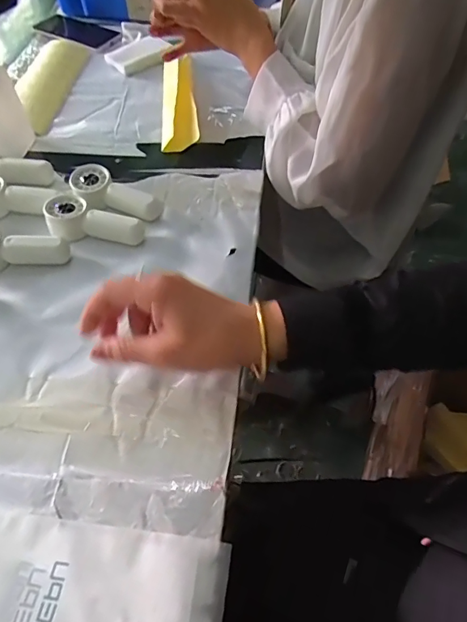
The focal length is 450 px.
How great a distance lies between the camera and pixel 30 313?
0.45 metres

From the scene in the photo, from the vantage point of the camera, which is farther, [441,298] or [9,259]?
[9,259]

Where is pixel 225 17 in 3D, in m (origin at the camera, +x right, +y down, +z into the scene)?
(-0.010, -0.340, 0.517)

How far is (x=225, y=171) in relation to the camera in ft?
1.93

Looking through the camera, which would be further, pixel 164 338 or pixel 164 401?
pixel 164 401

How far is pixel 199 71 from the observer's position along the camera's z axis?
714mm

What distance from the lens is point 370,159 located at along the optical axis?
0.52 metres

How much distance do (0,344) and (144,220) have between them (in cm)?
20.7

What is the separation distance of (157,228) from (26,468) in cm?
28.5

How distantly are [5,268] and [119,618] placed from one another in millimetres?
355

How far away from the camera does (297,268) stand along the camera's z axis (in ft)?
2.39

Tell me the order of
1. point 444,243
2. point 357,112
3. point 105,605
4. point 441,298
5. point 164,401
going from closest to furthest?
1. point 105,605
2. point 441,298
3. point 164,401
4. point 357,112
5. point 444,243

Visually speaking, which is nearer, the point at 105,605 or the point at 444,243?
the point at 105,605

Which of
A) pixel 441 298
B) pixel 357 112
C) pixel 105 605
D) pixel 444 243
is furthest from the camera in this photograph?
pixel 444 243

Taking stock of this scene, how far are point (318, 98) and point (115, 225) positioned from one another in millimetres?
263

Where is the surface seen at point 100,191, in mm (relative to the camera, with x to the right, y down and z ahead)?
(-155, -140, 522)

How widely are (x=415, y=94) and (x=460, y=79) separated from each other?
50mm

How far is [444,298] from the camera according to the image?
0.34 meters

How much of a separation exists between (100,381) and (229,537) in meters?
0.26

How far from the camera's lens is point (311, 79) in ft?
1.72

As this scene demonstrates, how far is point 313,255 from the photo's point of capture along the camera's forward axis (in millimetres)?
686

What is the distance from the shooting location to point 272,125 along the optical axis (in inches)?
21.63

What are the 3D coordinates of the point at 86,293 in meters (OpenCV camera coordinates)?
(-0.152, -0.018, 0.461)
